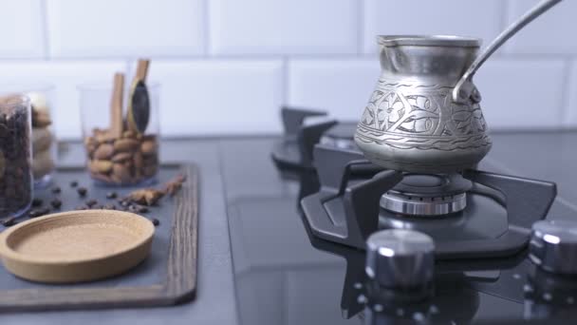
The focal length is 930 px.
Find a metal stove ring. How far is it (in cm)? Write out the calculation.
Location: (423, 204)
Edges: (381, 203), (466, 204)
Span in pixels = sqrt((466 - 381)**2 + (204 - 203)**2) = 85 px
Physical span ~ 5.7 cm
Distance from the camera = focal length * physical span / span in pixels = 930 * 5.7 / 85 = 62.4 cm
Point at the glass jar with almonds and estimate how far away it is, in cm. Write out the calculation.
Location: (120, 134)
Edges: (107, 85), (132, 184)
Span in pixels = sqrt((132 - 107)**2 + (184 - 85)**2) = 102 px
Physical span ~ 7.9 cm
Distance from the camera = focal length * physical span / span in pixels = 930 * 7.9 / 102 = 72.0 cm
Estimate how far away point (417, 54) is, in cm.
59.1
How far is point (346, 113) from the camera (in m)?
0.910
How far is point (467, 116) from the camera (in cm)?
59.7
